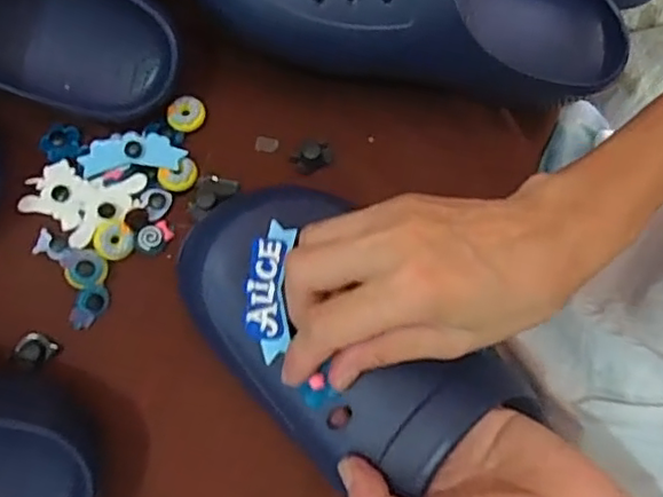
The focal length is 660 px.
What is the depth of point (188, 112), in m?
0.420
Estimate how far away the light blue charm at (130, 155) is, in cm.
40.7
